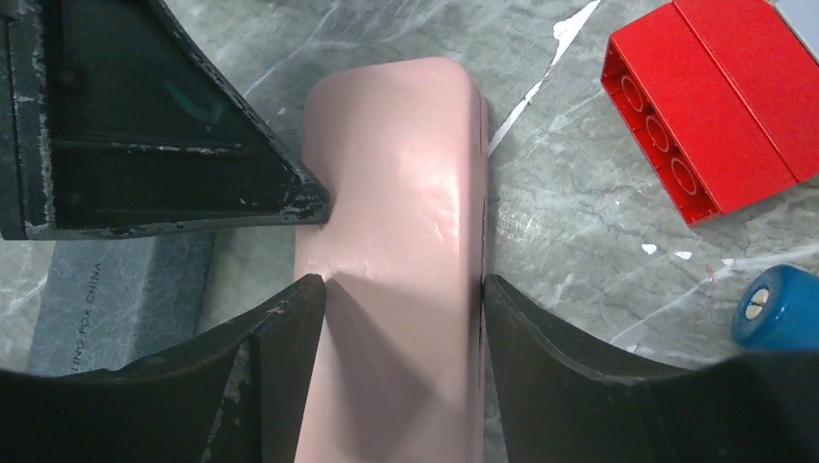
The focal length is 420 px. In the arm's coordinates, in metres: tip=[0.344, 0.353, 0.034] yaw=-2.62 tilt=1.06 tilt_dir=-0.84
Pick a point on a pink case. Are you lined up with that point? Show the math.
Pink case: pixel (393, 115)
Spot straight below the gripper: (401, 282)
Gap right in the image ≈ 0.000 m
Gap up in the image ≈ 0.060 m
Image right, in the arm's axes = (cos(yaw), sin(yaw)) = (cos(-2.62), sin(-2.62)) = (-0.867, -0.498)
Image up, in the arm's axes = (-sin(yaw), cos(yaw)) = (0.498, -0.867)
Move = gap right * image right + gap up * image up = 0.000 * (-0.867, -0.498) + 0.060 * (0.498, -0.867) = (0.030, -0.052) m
New position = tip + move = (0.344, 0.353) + (0.030, -0.052) = (0.374, 0.301) m
Distance to move = sqrt(0.030^2 + (-0.052)^2) = 0.060 m
Lined up (within 0.02 m)? 0.060 >= 0.02, so no
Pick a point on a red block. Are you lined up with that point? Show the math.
Red block: pixel (709, 77)
Spot straight below the gripper: (401, 282)
Gap right in the image ≈ 0.097 m
Gap up in the image ≈ 0.057 m
Image right, in the arm's axes = (cos(yaw), sin(yaw)) = (cos(-2.62), sin(-2.62)) = (-0.867, -0.498)
Image up, in the arm's axes = (-sin(yaw), cos(yaw)) = (0.498, -0.867)
Move = gap right * image right + gap up * image up = 0.097 * (-0.867, -0.498) + 0.057 * (0.498, -0.867) = (-0.056, -0.098) m
New position = tip + move = (0.344, 0.353) + (-0.056, -0.098) = (0.288, 0.255) m
Distance to move = sqrt((-0.056)^2 + (-0.098)^2) = 0.113 m
Lined up (within 0.02 m)? 0.113 >= 0.02, so no
